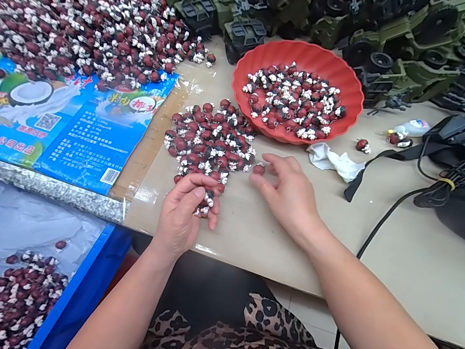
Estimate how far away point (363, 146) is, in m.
0.366
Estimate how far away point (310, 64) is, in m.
0.384
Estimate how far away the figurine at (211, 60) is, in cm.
45.5
